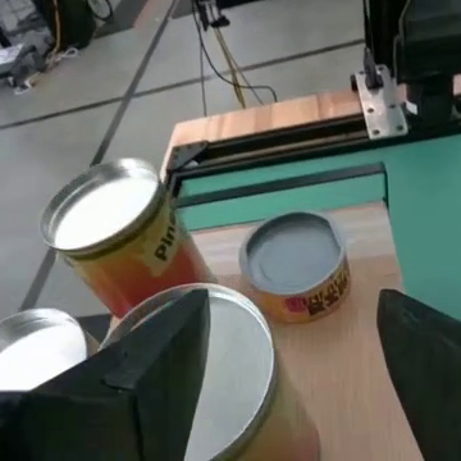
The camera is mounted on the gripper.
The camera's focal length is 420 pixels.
Question: Would sliding the tall orange can seen at (119, 243) rightward in the image start closing the horizontal gap to the silver-topped can seen at (228, 365)?
(A) yes
(B) no
Answer: (A)

Question: In the camera's image, would moving the silver-topped can seen at (228, 365) straight to the right head it toward the tall orange can seen at (119, 243)?
(A) yes
(B) no
Answer: (B)

Question: If depth keying removed only the more distant of the silver-topped can seen at (228, 365) and the low grey-topped can seen at (296, 263), would the low grey-topped can seen at (296, 263) stay in the picture?
(A) no
(B) yes
Answer: (A)

Question: If they were matching objects, which would take up fewer pixels in this wrist-camera shot, the low grey-topped can seen at (296, 263) or the silver-topped can seen at (228, 365)?
(A) the silver-topped can
(B) the low grey-topped can
Answer: (B)

Question: With y measured upward from the image's bottom edge, is the y of the silver-topped can seen at (228, 365) greater than the y of the low grey-topped can seen at (296, 263)?
(A) yes
(B) no
Answer: (B)

